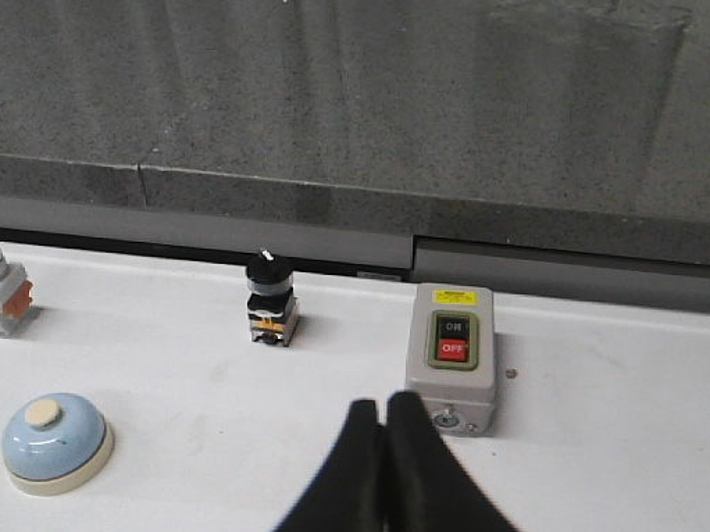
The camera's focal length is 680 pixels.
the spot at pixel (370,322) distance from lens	55.3 centimeters
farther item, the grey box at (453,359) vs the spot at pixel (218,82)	the spot at pixel (218,82)
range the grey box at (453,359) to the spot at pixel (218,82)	38.6 centimeters
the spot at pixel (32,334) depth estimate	53.9 centimeters
